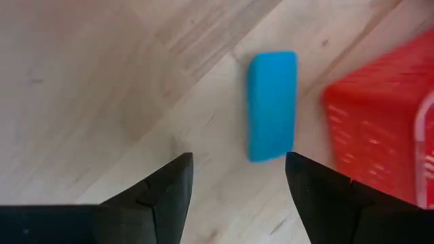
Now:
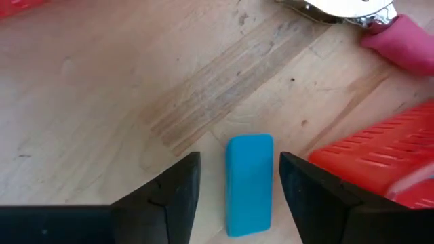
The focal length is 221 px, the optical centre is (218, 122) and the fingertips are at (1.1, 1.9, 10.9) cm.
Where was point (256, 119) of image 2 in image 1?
[277, 38]
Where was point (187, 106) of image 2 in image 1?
[205, 24]
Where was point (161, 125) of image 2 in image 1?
[180, 44]
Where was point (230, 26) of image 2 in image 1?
out of view
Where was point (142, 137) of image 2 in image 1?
[160, 58]
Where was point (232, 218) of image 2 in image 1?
[253, 141]
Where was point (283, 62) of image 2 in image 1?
out of view
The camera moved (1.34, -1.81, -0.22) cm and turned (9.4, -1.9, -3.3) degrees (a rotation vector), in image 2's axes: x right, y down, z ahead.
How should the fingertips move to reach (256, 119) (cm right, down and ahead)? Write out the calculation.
In image 1: (277, 38)
Lens distortion: small
With the camera's turn undone = (277, 38) rotated by (-9.4, 1.9, 3.3) degrees = (286, 80)
Disparity in y = 80 - 119 = -39 px
Pixels from centre = 80 - 122 = -42 px
Depth = (focal length * move down - pixels from centre * move ahead) / disparity = (221 * (-1.81) - (-42) * (-0.22)) / (-39) = (-400.01 - 9.24) / (-39) = -409.25 / (-39) = 10.5 cm
Right of the camera = (x - centre x) * depth / focal length = (256 - 218) * 10.5 / 221 = 1.8 cm
Down from the camera = (y - centre y) * depth / focal length = (119 - 122) * 10.5 / 221 = -0.1 cm
From the fingertips = (right, down, depth) - fingertips = (1.8, -0.1, 10.5) - (1.1, 1.9, 10.9) = (0.7, -2.0, -0.4) cm
Would the fingertips close on that exact spot? no
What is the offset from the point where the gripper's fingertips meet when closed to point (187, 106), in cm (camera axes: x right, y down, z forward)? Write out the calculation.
In image 1: (205, 24)
Lens distortion: small
With the camera's turn undone = (205, 24) rotated by (-9.4, 1.9, 3.3) degrees = (217, 65)
Disparity in y = 65 - 106 = -41 px
Pixels from centre = 65 - 122 = -57 px
Depth = (focal length * move down - pixels from centre * move ahead) / disparity = (221 * (-1.81) - (-57) * (-0.22)) / (-41) = (-400.01 - 12.54) / (-41) = -412.55 / (-41) = 10.1 cm
Right of the camera = (x - centre x) * depth / focal length = (187 - 218) * 10.1 / 221 = -1.4 cm
Down from the camera = (y - centre y) * depth / focal length = (106 - 122) * 10.1 / 221 = -0.7 cm
From the fingertips = (right, down, depth) - fingertips = (-1.4, -0.7, 10.1) - (1.1, 1.9, 10.9) = (-2.5, -2.6, -0.8) cm
Would the fingertips close on that exact spot? no
